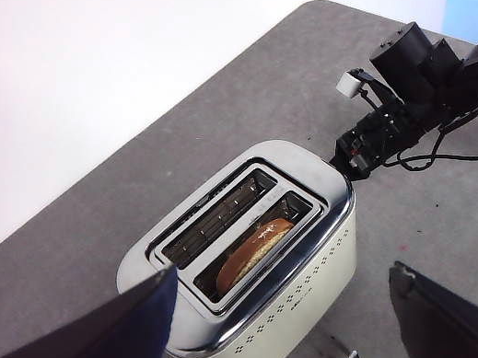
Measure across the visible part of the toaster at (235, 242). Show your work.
Physical size ≈ 21.7 cm
Endpoints: (190, 193), (313, 327)
Size in pixels = √((313 - 190)² + (327 - 193)²) = 182 px
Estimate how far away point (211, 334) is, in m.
0.37
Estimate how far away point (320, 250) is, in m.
0.41
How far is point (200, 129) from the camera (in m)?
0.80
